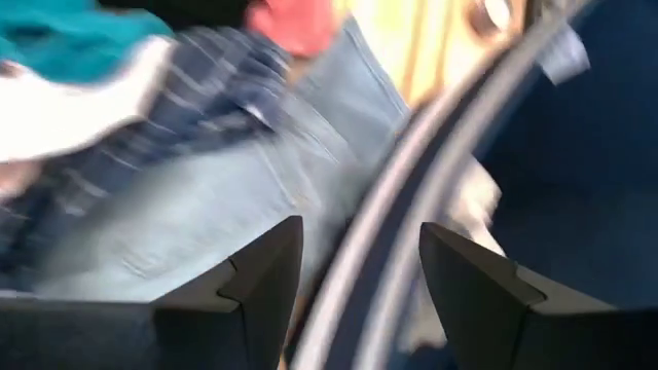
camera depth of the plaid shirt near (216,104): 27 centimetres.
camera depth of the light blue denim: 25 centimetres.
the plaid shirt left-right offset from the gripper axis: Left by 10 centimetres.
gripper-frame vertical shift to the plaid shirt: Up by 2 centimetres.
